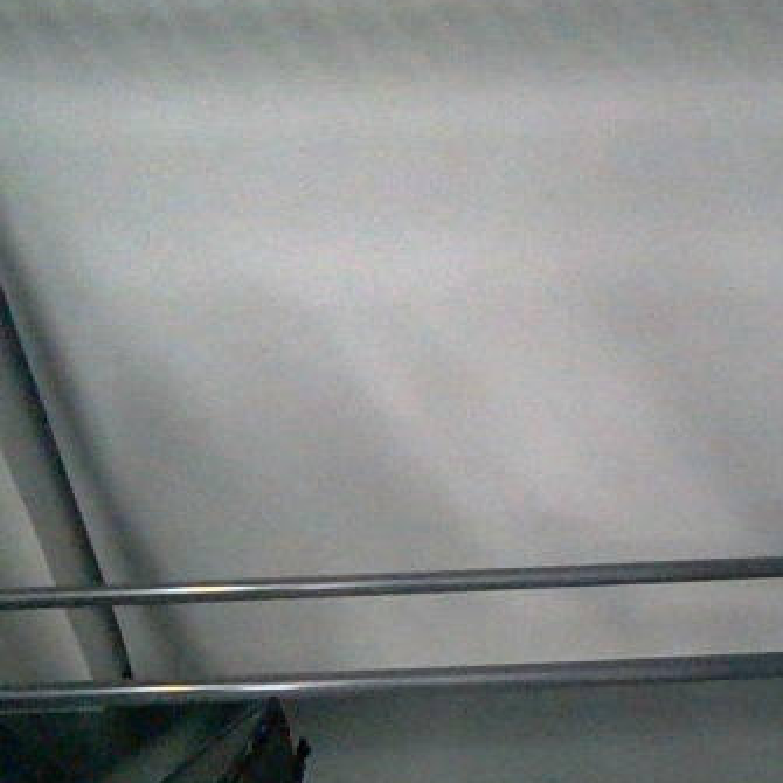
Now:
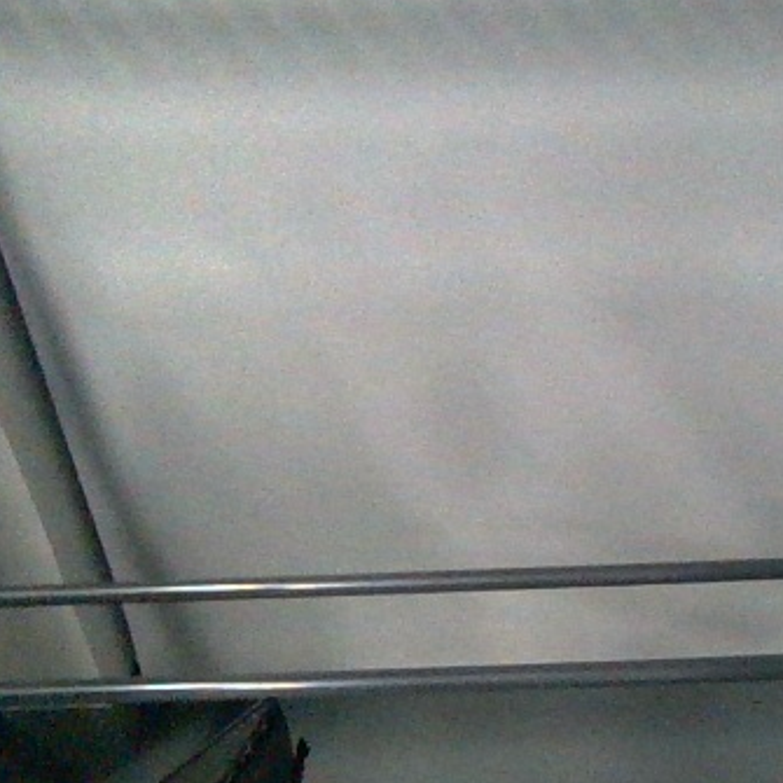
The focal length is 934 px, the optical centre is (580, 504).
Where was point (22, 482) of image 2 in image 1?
[12, 484]
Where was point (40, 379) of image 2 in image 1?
[30, 381]
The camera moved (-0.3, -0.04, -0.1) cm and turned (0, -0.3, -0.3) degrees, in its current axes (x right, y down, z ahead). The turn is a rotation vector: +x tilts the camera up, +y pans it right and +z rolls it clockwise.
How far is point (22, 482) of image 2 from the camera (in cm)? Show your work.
In image 1: (12, 484)
Lens distortion: small
Without the rotation = (12, 484) rotated by (0, 0.3, 0.3) degrees = (19, 481)
Parallax in x = 19 - 22 = -3 px, too small to triangulate
Estimated depth ≈ 134.9 cm
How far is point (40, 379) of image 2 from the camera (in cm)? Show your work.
In image 1: (30, 381)
Lens distortion: small
Without the rotation = (30, 381) rotated by (0, 0.3, 0.3) degrees = (37, 379)
Parallax in x = 37 - 40 = -3 px, too small to triangulate
Estimated depth ≈ 135.9 cm
